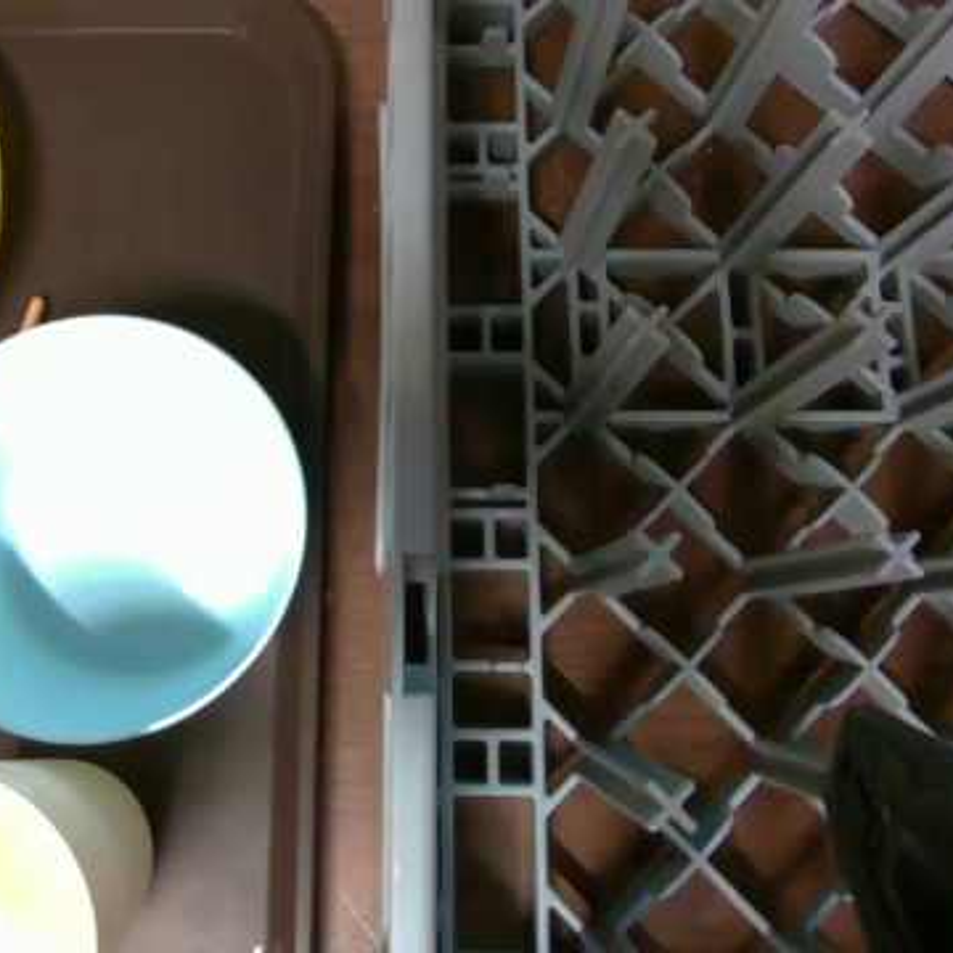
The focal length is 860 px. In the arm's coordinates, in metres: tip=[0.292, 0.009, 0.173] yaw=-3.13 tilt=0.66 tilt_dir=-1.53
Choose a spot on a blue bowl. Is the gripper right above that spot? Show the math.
Blue bowl: at (91, 533)
Going straight down, the gripper lands at: (396, 736)
Gap right in the image ≈ -0.101 m
Gap up in the image ≈ 0.057 m
Image right, in the arm's axes = (cos(yaw), sin(yaw)) = (cos(-3.13), sin(-3.13)) = (-1.000, -0.012)
Image up, in the arm's axes = (-sin(yaw), cos(yaw)) = (0.012, -1.000)
Move = gap right × image right + gap up × image up = -0.101 × (-1.000, -0.012) + 0.057 × (0.012, -1.000) = (0.102, -0.056) m
Target = tip + move = (0.292, 0.009) + (0.102, -0.056) = (0.394, -0.047) m
Distance to move = √(0.102² + (-0.056)²) = 0.116 m
Lined up (within 0.02 m)? 0.116 ≥ 0.02, so no
